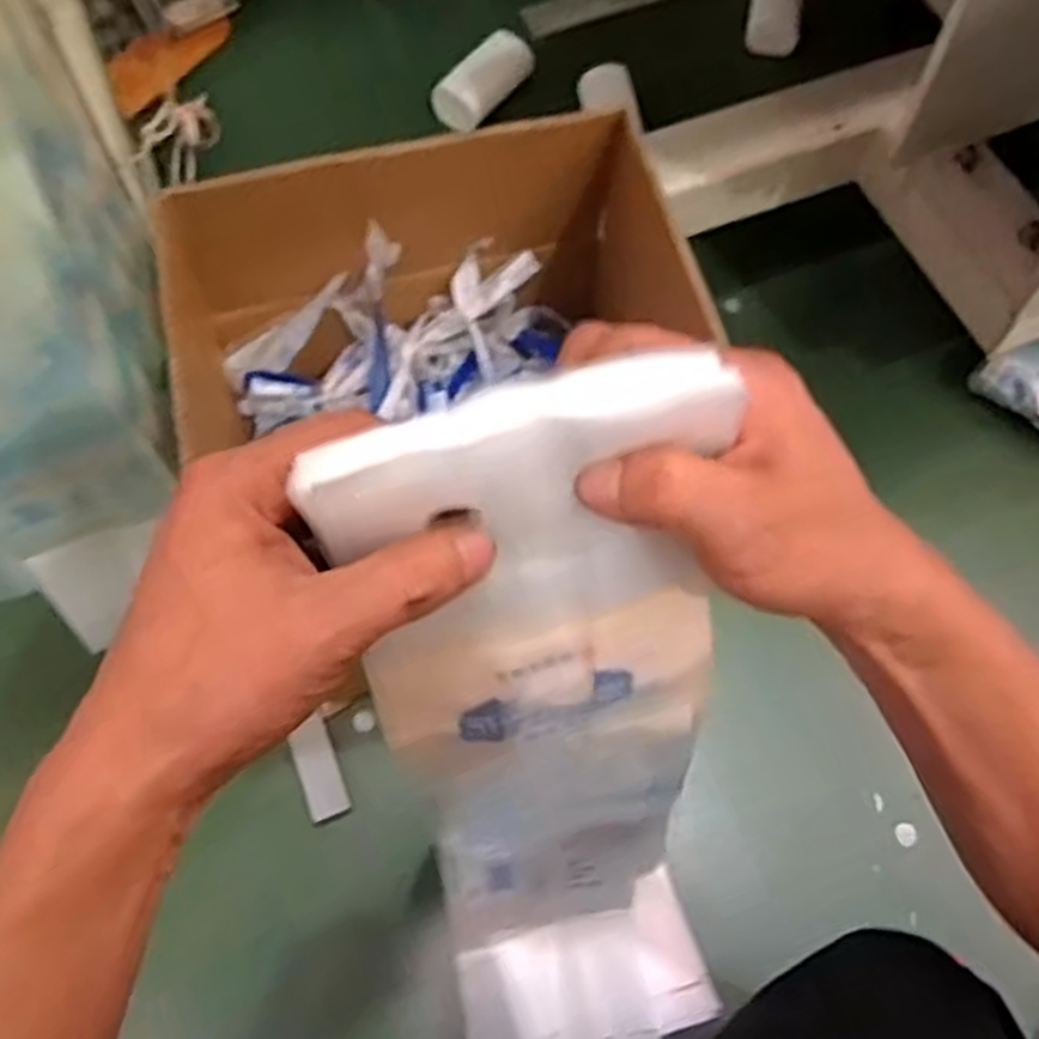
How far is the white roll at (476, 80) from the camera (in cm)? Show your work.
Opposite edges: (440, 122), (525, 39)
True size ≈ 14.7 cm
Size in pixels = √((525 − 440)² + (122 − 39)²) = 119 px
Focal length ≈ 920 px
Depth = focal length × true size ÷ size in pixels = 920 × 14.7 ÷ 119 = 113.6 cm
